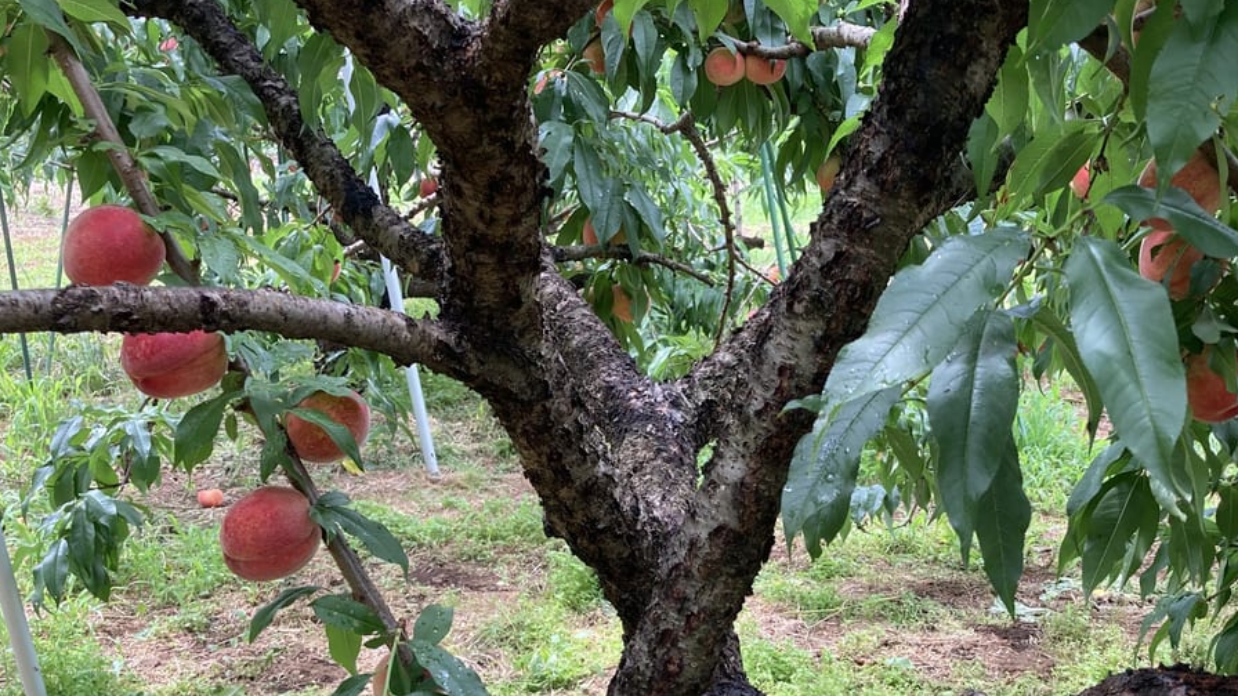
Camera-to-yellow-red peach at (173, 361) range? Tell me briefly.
Depth: 121.7 centimetres.

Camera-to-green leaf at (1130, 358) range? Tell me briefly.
Depth: 66.6 centimetres.

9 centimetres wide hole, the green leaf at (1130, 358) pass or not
yes

